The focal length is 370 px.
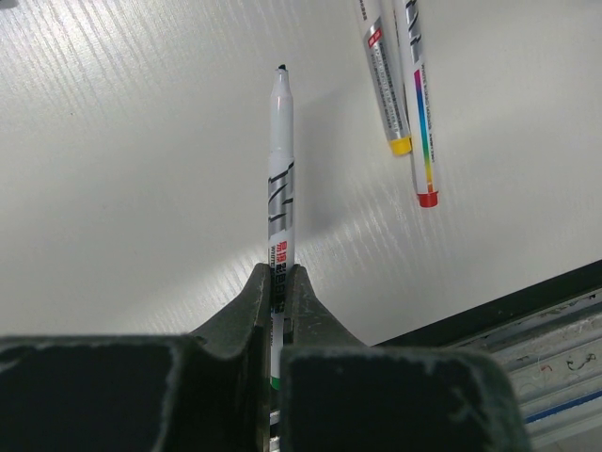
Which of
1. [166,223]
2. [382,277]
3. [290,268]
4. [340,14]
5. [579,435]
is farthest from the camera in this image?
[579,435]

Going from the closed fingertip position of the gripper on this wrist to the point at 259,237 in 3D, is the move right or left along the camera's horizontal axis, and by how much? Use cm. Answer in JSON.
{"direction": "left", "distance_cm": 2.2}

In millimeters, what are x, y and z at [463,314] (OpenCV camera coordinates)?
(96, 50, 214)

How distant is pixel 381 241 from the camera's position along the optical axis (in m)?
0.192

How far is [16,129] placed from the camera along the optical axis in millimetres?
158

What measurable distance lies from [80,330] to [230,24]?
16.7 centimetres

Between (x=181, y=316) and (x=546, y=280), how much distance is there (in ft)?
0.679

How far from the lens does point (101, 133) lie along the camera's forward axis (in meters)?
0.162

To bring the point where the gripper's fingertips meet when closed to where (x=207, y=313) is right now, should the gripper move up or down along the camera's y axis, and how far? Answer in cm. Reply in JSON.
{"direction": "down", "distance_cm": 2.6}

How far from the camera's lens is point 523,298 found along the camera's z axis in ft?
0.708

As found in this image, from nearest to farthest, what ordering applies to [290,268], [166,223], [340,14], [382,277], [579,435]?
[290,268]
[340,14]
[166,223]
[382,277]
[579,435]

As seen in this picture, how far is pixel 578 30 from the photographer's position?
0.170 metres

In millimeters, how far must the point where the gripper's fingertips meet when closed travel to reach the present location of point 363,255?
55

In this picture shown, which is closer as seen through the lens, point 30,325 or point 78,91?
point 78,91

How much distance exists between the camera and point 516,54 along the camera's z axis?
0.557 ft

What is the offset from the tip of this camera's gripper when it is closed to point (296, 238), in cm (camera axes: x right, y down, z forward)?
(-0.3, -1.4, 3.7)

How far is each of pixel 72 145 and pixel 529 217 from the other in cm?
23.0

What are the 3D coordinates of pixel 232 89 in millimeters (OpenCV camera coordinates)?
(-30, -61, 162)

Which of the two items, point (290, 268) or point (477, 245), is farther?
point (477, 245)

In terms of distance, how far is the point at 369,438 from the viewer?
2.9 centimetres

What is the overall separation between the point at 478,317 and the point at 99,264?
211 mm

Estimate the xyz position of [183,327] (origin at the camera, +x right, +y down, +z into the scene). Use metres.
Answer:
(-0.062, 0.053, 0.196)

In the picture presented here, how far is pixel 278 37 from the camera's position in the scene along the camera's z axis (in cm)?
15.7

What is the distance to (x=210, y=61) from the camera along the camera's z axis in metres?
0.158

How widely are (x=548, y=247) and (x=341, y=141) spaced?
5.27 inches

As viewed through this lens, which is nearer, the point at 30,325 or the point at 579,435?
the point at 30,325

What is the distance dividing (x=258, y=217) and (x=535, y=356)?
19.4 centimetres
